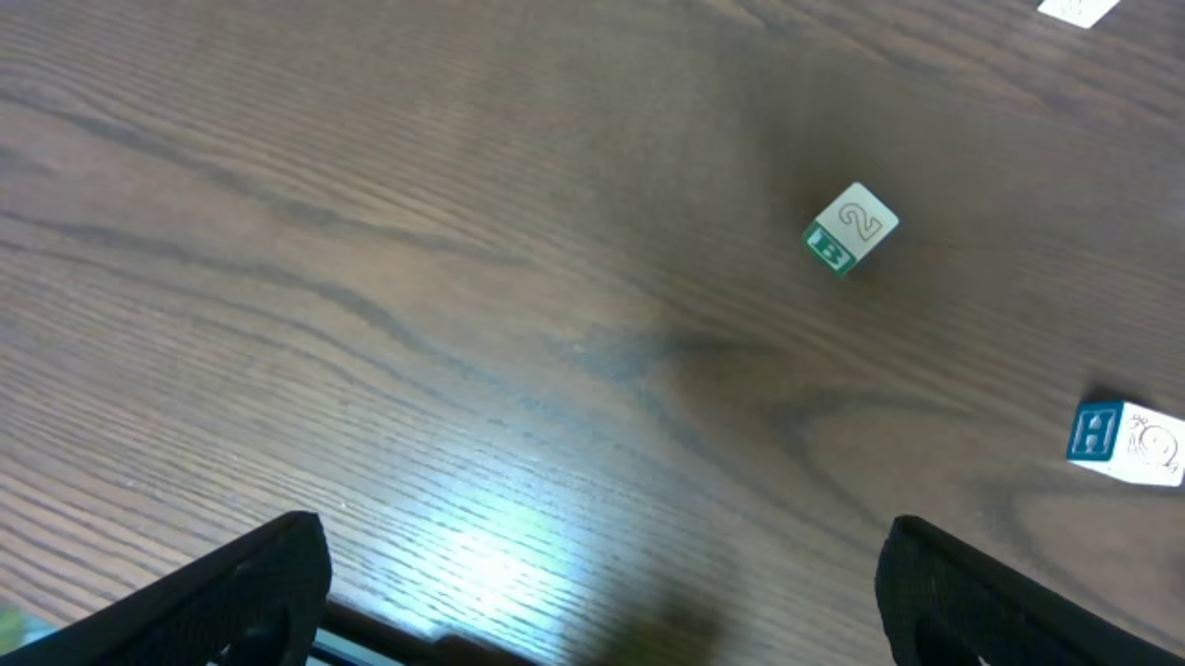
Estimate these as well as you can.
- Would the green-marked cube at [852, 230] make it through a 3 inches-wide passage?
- Yes
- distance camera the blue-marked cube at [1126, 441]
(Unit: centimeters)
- ~26.9 centimeters
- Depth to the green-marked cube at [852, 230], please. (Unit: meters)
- ~0.295 meters
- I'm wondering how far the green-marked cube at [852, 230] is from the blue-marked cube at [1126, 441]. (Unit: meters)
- ~0.154 meters
